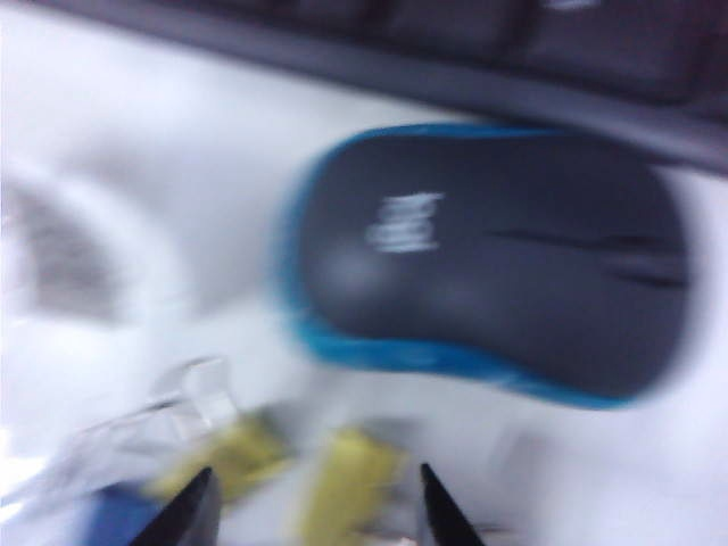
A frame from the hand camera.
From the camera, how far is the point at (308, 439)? about 5.0 in
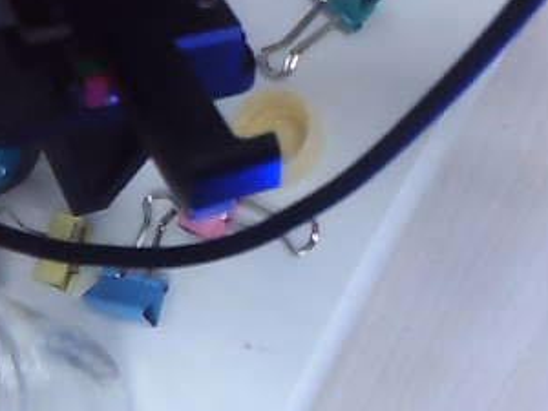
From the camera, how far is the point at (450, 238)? about 12.9 in
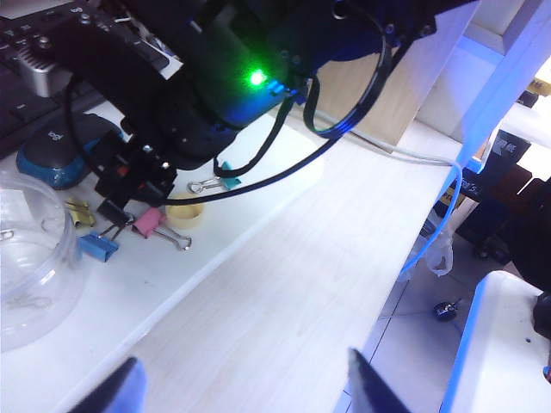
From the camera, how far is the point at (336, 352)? about 14.4 in
